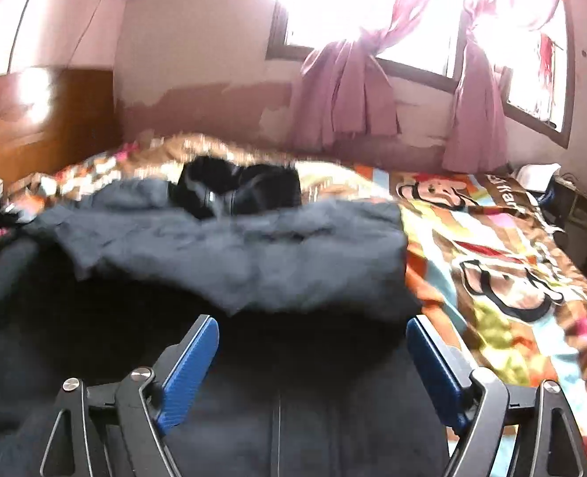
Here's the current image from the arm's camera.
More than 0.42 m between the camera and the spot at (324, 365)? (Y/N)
N
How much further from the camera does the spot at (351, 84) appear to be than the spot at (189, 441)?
Approximately 0.912 m
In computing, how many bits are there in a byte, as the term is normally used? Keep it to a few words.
Eight bits
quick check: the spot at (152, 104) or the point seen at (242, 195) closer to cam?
The point seen at (242, 195)
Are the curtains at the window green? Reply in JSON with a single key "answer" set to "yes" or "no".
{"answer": "no"}
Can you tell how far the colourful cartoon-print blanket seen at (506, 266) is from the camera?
Approximately 0.511 m
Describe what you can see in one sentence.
A dark padded garment is spread out in front of two blue-padded gripper fingers on a bed with a colourful cartoon-print cover, with pink curtains tied back at a bright window behind it.
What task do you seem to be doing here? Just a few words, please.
Folding or arranging a jacket
